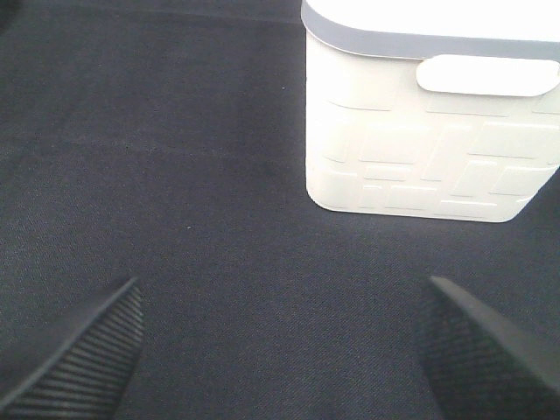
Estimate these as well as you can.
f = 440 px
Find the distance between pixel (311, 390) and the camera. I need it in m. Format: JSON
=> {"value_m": 0.333}
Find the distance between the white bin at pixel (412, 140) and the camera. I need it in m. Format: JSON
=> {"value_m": 0.338}
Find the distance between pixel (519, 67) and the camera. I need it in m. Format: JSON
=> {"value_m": 0.269}
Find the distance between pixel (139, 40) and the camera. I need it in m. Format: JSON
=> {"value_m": 0.611}
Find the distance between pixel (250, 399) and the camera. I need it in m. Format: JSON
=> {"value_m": 0.328}
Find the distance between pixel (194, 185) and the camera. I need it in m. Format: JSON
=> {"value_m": 0.454}
